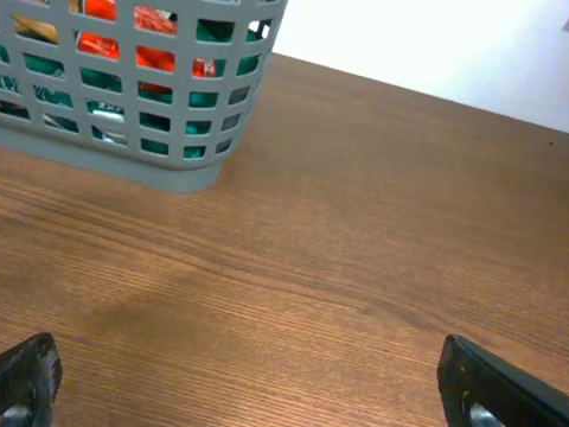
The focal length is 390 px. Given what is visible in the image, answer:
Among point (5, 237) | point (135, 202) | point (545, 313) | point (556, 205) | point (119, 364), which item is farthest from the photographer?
point (556, 205)

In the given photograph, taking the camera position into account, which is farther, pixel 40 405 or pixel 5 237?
pixel 5 237

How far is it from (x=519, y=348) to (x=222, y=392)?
0.741 feet

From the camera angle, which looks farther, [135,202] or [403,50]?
[403,50]

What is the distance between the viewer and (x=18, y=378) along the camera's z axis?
7.4cm

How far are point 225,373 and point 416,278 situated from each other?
17.7 cm

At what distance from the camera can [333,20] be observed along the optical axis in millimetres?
547

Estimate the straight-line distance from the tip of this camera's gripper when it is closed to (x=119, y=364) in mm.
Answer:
156

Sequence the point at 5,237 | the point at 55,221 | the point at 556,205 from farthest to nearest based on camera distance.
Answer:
the point at 556,205 > the point at 55,221 > the point at 5,237

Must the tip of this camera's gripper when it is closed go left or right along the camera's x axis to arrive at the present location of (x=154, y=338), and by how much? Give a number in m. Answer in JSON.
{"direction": "left", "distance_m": 0.071}

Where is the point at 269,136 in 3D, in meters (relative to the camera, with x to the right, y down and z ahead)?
(-0.017, -0.083, 0.417)

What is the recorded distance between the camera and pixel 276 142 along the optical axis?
413 mm

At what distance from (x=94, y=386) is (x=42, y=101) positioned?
0.192 meters

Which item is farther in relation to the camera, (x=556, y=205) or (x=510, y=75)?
(x=510, y=75)

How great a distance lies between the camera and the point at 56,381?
0.294 feet

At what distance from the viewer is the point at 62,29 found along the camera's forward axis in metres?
0.208

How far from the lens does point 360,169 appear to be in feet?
1.370

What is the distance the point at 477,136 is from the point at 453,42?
0.138m

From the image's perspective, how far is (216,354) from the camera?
23.3 centimetres

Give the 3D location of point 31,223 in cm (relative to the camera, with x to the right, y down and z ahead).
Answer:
(-18.3, 0.7, 26.2)

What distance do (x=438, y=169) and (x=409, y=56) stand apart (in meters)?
0.212

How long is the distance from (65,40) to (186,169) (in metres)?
0.117

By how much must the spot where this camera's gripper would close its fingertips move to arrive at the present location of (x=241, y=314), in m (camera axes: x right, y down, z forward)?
(-0.021, 0.034, 0.163)

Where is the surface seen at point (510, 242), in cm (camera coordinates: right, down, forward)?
(21.8, 2.8, 39.1)

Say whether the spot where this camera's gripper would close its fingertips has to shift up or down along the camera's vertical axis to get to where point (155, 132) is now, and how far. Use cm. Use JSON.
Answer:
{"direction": "up", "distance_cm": 9.1}

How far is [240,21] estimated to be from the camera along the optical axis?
0.209 metres

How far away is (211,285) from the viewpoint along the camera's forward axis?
26.7 centimetres
